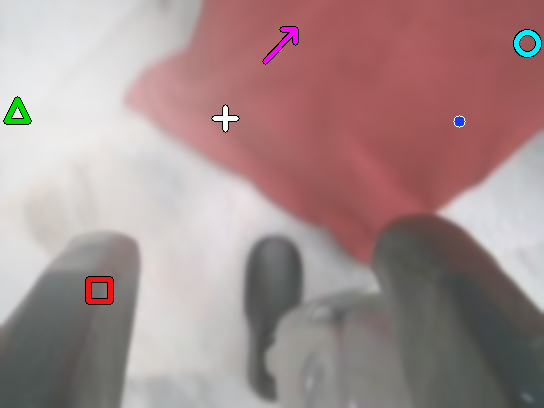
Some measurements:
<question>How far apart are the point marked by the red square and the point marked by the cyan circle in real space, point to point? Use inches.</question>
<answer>Just about 12.8 inches.</answer>
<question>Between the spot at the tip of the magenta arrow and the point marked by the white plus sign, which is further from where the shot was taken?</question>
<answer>The point marked by the white plus sign is the farther one.</answer>
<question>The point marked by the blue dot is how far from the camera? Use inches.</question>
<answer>Approximately 14.8 inches.</answer>
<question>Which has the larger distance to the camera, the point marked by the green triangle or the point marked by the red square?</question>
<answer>The point marked by the green triangle.</answer>
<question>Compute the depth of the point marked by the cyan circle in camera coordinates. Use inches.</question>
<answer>It's about 12.8 inches away.</answer>
